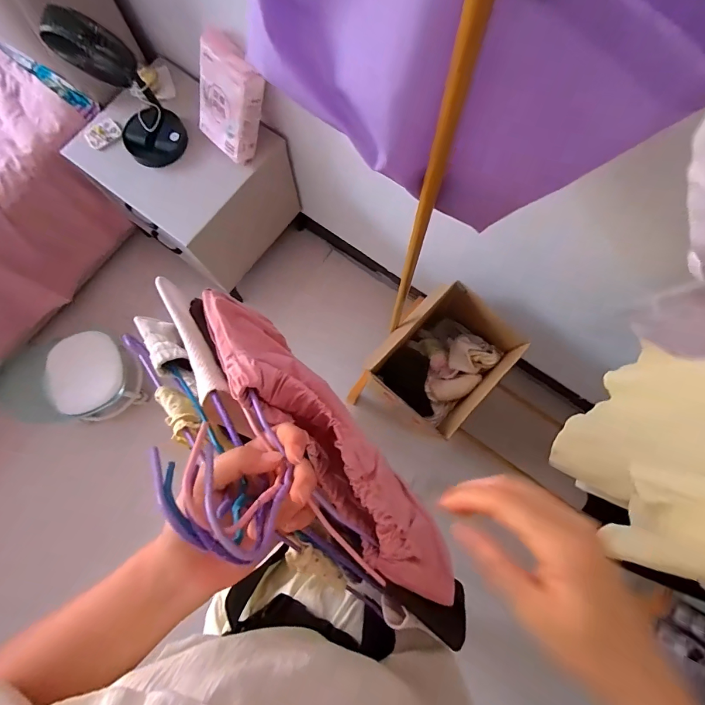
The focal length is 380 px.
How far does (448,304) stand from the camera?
43.39 inches

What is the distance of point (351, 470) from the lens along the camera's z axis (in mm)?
298

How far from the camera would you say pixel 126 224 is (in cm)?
134.4

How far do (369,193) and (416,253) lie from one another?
0.850m

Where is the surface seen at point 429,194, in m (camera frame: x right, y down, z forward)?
(0.099, -0.201, 0.481)

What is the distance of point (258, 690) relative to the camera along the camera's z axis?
0.678ft

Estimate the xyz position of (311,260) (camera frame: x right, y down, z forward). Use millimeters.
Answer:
(-162, -367, 1506)

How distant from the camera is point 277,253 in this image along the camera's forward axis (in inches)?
57.13

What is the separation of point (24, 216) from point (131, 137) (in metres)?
0.405

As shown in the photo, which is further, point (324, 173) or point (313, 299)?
point (313, 299)

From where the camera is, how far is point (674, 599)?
118.6 centimetres

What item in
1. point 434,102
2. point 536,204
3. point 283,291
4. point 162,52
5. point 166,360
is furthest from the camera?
point 283,291

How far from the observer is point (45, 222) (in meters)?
1.140

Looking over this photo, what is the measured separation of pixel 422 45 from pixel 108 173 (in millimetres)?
1031

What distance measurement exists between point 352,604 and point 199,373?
256 mm

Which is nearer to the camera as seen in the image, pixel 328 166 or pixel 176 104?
pixel 176 104

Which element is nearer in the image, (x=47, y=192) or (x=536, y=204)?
(x=536, y=204)

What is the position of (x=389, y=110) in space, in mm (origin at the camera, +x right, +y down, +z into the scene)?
(37, -242, 379)

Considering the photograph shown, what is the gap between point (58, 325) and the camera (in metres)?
1.341

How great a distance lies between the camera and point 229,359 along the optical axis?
30.6 cm

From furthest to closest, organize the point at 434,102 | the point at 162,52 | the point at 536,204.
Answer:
the point at 162,52
the point at 536,204
the point at 434,102

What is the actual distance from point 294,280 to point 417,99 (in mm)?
1202

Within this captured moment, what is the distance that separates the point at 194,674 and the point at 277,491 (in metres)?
0.105
